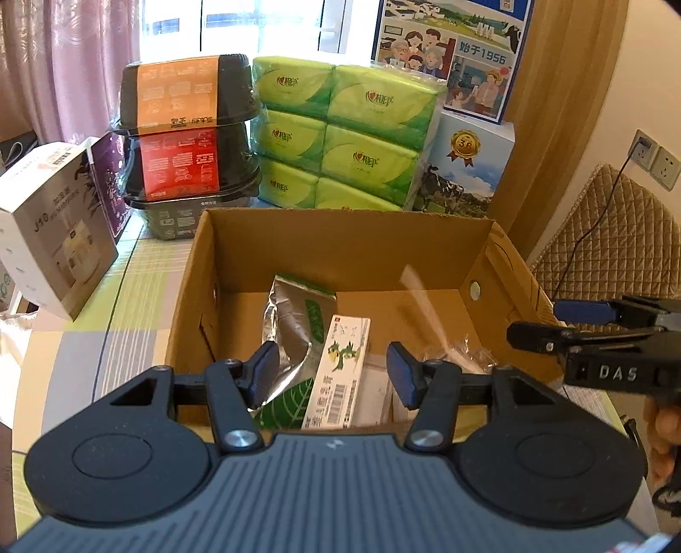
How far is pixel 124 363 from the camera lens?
0.294 metres

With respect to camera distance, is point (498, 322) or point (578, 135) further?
point (578, 135)

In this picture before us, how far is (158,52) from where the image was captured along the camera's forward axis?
0.982 metres

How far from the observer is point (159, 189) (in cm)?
35.5

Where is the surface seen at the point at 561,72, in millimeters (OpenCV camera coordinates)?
(522, -456, 479)

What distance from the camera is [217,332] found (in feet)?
1.069

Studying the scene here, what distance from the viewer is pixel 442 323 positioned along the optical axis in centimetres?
39.4

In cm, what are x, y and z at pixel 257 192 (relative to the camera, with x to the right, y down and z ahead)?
(-10.9, -11.1, 43.3)

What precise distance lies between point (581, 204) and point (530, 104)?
34.6cm

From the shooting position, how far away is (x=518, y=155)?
635 millimetres

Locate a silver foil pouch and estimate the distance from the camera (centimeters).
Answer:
[293, 314], 32.4 centimeters

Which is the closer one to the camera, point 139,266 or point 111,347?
point 111,347

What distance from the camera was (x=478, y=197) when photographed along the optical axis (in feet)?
1.541

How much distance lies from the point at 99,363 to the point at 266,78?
1.410 ft

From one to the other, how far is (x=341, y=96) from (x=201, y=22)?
47.29 inches

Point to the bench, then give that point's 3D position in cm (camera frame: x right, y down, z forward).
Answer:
(127, 277), at (-28.9, 0.9, 37.8)

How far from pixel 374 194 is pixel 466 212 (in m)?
0.184

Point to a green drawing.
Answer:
(341, 366)

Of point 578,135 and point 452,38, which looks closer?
point 452,38

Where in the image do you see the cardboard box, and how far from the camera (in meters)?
(341, 238), 0.345 meters

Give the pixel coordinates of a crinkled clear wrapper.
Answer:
[463,353]

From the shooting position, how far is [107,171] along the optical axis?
0.349 meters
